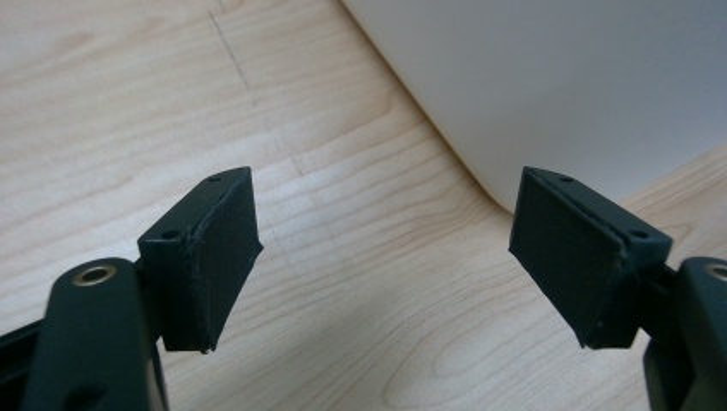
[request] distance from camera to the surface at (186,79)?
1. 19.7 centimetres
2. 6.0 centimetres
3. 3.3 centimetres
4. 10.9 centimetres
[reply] 1
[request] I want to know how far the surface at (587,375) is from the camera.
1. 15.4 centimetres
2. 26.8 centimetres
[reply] 1
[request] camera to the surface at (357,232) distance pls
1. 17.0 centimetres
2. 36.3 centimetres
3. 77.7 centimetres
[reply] 1
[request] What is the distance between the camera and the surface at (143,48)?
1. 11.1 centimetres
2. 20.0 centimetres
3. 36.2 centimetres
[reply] 2
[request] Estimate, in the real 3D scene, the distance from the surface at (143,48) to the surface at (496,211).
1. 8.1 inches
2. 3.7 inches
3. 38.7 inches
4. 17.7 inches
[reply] 1
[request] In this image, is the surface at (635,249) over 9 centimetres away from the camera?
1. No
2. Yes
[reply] 1
